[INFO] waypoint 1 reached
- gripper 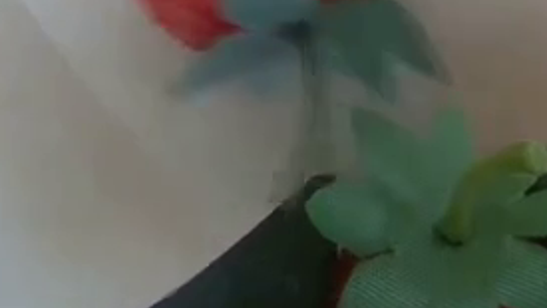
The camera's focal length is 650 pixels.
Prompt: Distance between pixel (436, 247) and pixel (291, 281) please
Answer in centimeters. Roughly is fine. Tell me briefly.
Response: roughly 2cm

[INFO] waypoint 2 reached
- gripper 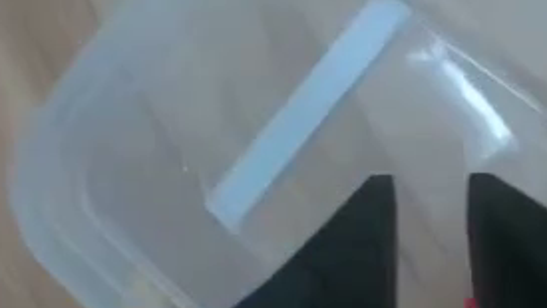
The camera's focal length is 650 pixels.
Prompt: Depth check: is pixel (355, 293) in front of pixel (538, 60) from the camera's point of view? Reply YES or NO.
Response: YES

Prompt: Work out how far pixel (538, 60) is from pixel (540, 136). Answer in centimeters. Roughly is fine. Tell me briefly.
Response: About 2cm.

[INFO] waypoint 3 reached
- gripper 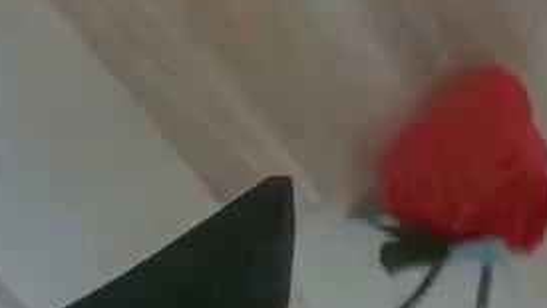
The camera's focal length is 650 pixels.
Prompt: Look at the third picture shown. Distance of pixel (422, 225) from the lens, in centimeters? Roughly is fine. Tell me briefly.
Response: Depth: 13cm.

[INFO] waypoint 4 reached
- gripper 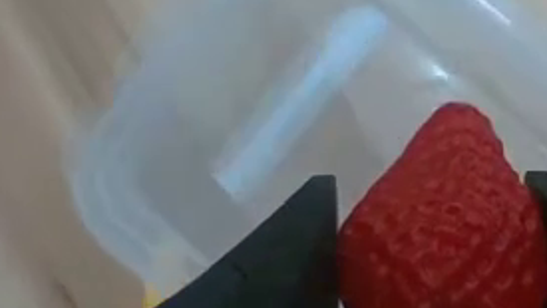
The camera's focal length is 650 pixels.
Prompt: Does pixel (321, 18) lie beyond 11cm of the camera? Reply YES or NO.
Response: YES

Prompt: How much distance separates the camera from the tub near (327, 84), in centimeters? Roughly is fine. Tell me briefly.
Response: 23cm.

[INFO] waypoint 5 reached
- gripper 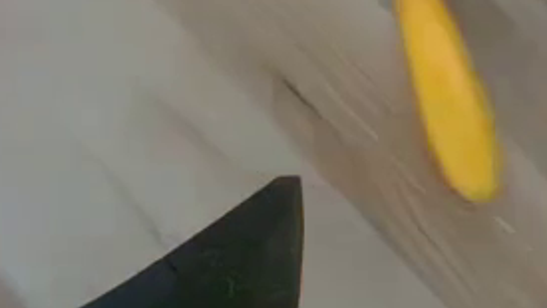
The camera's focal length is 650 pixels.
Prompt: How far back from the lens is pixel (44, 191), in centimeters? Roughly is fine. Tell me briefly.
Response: Depth: 19cm.

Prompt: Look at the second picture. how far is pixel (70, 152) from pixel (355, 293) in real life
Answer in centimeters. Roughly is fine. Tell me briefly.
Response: 16cm or so.

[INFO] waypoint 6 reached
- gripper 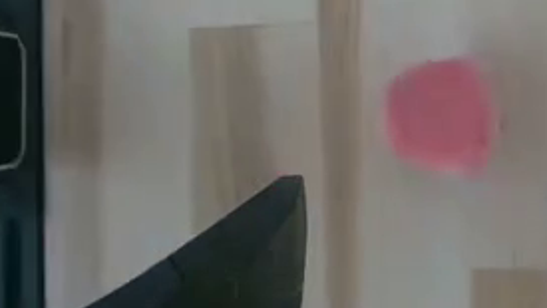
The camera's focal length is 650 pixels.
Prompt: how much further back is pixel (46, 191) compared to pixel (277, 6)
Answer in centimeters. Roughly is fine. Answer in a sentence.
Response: Pixel (46, 191) is farther by 3cm.

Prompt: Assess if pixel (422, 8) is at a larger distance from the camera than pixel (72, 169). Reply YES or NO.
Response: NO

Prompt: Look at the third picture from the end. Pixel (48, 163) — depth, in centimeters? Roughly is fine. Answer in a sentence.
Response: It's roughly 25cm from the lens.

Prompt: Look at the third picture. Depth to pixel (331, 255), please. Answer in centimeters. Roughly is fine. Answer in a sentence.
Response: It's about 14cm away.

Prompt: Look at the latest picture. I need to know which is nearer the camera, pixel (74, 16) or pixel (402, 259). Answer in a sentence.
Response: Pixel (402, 259) is nearer.

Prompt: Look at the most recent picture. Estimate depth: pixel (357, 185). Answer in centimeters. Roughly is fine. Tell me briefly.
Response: Close to 20cm.

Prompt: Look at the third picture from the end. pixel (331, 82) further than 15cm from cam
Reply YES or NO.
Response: YES

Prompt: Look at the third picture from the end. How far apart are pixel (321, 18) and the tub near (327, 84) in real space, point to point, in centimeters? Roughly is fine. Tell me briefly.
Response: Somewhere around 2cm.

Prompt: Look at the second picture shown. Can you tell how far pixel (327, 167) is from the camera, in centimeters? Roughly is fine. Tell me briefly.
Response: Looks like 19cm.

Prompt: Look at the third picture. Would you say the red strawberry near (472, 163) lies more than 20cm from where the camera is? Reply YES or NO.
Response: NO

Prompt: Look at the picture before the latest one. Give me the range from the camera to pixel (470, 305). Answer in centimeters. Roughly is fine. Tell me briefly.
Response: 17cm.

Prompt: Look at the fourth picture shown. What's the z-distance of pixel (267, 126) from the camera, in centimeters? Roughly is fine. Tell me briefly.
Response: Looks like 23cm.

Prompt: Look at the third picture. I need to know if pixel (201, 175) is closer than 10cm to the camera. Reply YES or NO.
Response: NO

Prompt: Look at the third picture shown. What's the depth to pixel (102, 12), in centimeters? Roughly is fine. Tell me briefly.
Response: 12cm, roughly.

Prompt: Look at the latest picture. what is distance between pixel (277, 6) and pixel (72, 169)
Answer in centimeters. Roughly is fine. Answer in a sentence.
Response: My estimate is 9cm.

